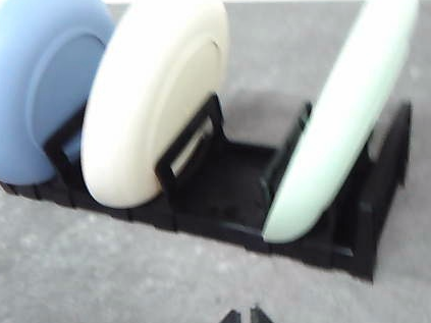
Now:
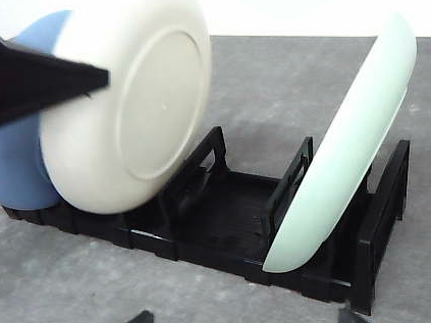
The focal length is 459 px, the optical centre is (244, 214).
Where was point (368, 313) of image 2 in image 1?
[370, 280]
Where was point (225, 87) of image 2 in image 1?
hidden
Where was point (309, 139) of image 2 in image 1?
[308, 105]
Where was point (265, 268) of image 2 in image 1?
[265, 239]
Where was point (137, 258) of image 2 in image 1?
[136, 231]
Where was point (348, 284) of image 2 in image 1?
[350, 253]
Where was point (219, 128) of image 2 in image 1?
[216, 97]
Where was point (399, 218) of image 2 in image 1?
[402, 184]
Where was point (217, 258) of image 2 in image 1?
[217, 229]
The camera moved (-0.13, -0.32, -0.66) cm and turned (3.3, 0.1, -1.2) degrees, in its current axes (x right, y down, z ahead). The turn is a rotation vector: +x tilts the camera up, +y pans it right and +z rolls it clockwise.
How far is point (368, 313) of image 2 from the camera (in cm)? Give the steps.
Match in image 1: (370, 280)
Lens distortion: small
Corrected for the turn = (370, 280) rotated by (-3.3, -0.1, 1.2) degrees = (369, 310)
Shift in y = 310 - 313 = -3 px, too small to triangulate
Depth ≈ 34.7 cm
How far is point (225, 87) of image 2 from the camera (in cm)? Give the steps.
Match in image 1: hidden, so can't triangulate
Depth ≈ 65.7 cm
